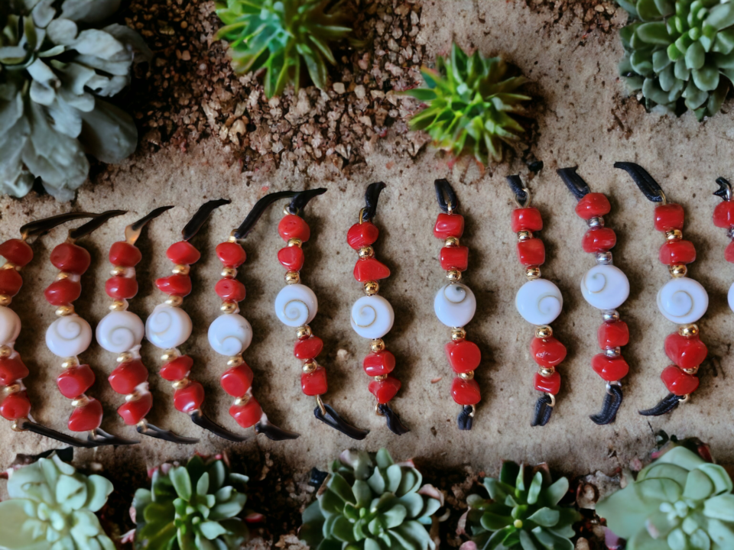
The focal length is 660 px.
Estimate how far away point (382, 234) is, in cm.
18.7
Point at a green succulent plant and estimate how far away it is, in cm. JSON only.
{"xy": [471, 105], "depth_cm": 16.7}
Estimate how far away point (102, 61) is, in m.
0.172
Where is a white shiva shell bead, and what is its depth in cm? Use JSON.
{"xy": [605, 286], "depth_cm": 17.6}
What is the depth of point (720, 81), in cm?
17.4
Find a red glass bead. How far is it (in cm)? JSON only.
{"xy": [685, 351], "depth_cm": 17.5}
